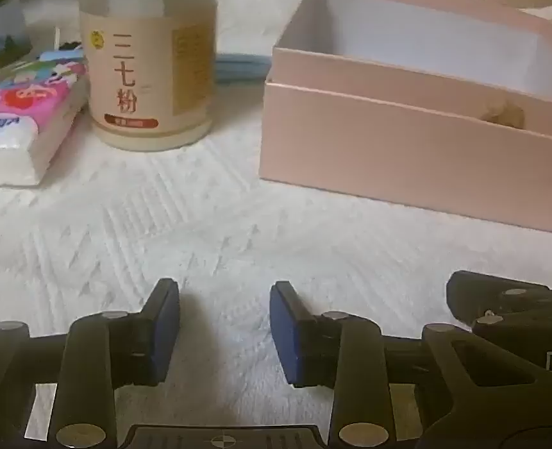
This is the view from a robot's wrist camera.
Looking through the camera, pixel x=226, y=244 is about 8 inches away.
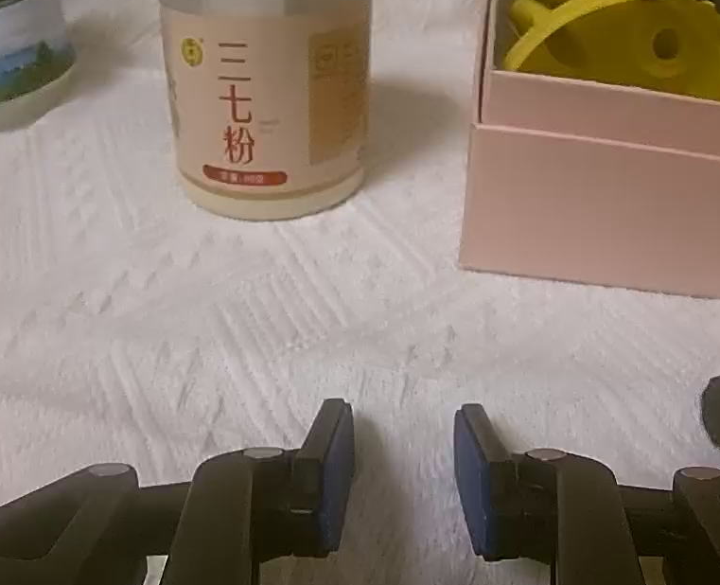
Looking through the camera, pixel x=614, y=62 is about 9 inches away.
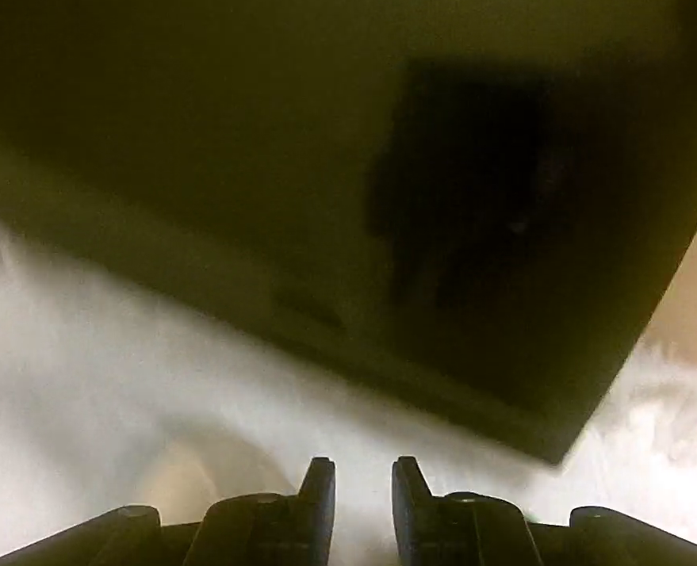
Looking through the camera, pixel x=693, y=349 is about 14 inches away.
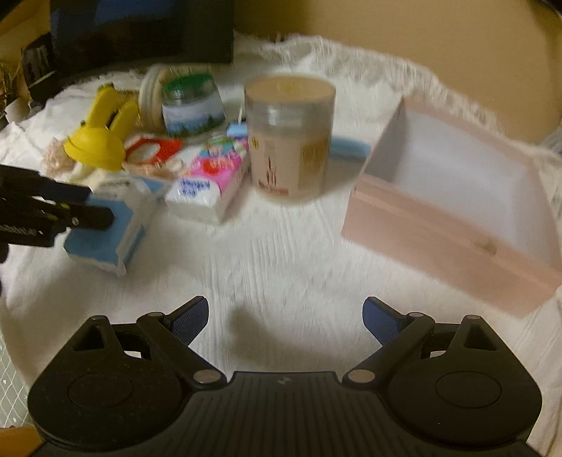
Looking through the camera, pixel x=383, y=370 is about 2 inches away.
